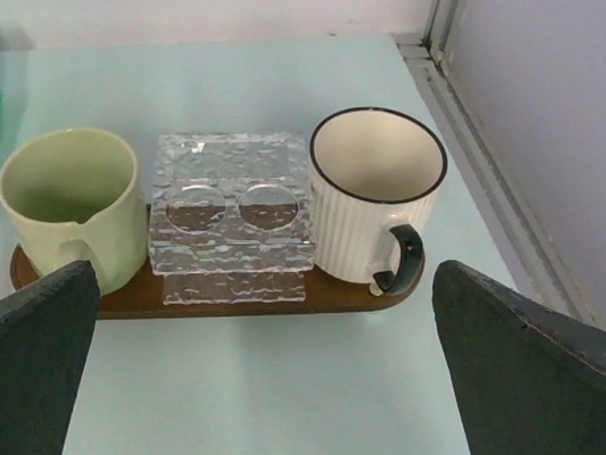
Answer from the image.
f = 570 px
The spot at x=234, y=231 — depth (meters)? 0.342 meters.
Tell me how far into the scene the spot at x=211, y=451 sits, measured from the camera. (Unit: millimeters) 360 millimeters.
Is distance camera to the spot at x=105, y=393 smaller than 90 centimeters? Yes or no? Yes.
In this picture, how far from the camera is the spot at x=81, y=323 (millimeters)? 136 millimeters.
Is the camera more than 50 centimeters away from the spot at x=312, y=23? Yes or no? Yes.
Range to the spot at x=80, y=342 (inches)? 5.3 inches.
